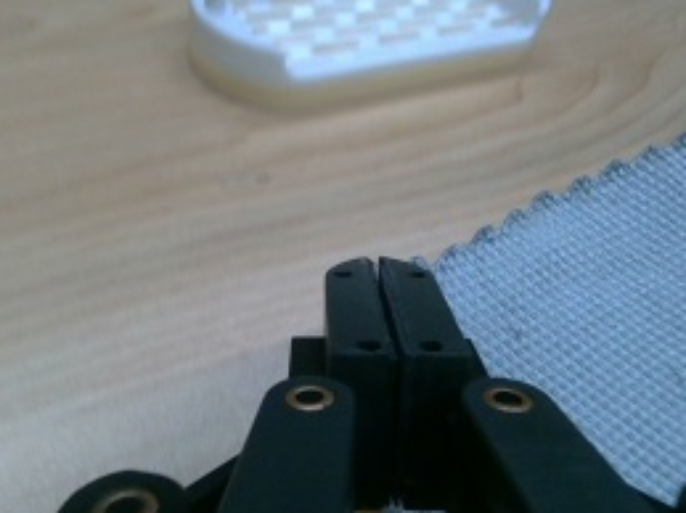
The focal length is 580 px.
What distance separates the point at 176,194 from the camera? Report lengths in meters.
0.178 meters.
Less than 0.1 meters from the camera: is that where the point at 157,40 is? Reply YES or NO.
NO.
